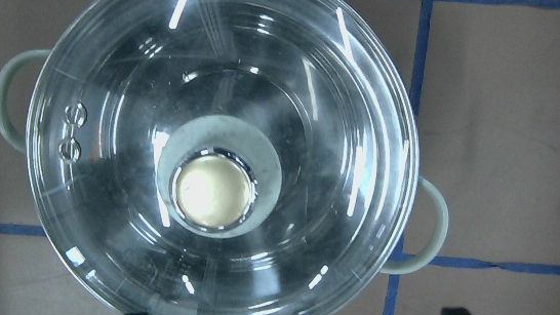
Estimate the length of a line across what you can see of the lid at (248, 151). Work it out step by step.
Actual span ~ 23.9 cm
Edge pixels: (28, 151), (416, 151)
Span in the image = 416 - 28 = 388 px
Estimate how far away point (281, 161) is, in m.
0.28
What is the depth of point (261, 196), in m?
0.25
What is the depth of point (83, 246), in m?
0.31
